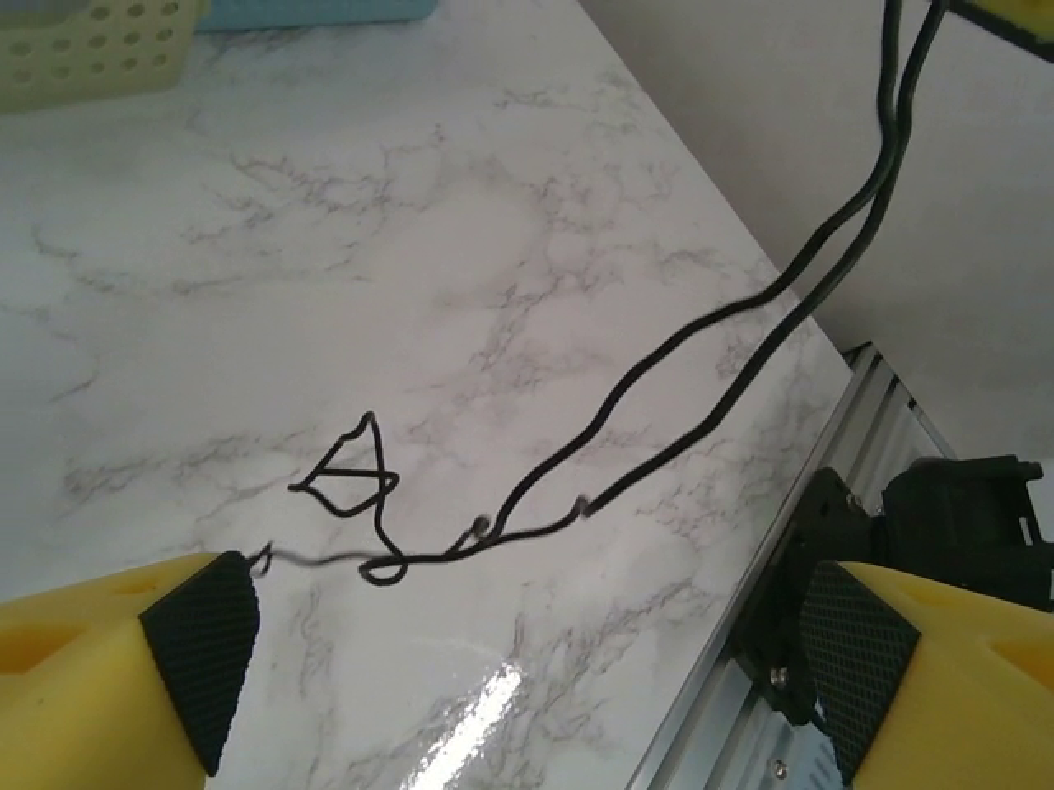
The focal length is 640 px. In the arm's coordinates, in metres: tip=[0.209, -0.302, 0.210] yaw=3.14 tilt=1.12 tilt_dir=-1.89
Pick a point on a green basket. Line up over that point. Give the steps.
Green basket: at (119, 48)
Spot straight below the gripper: (246, 685)
Error right in the image ≈ -0.116 m
Error up in the image ≈ 0.246 m
Image right, in the arm's axes = (cos(yaw), sin(yaw)) = (cos(3.14), sin(3.14)) = (-1.000, 0.002)
Image up, in the arm's axes = (-sin(yaw), cos(yaw)) = (-0.002, -1.000)
Move = error right × image right + error up × image up = -0.116 × (-1.000, 0.002) + 0.246 × (-0.002, -1.000) = (0.116, -0.246) m
New position = tip + move = (0.209, -0.302) + (0.116, -0.246) = (0.325, -0.548) m
Length of the move = √(0.116² + (-0.246)²) = 0.272 m
Already lined up (within 0.02 m)? 0.272 ≥ 0.02, so no
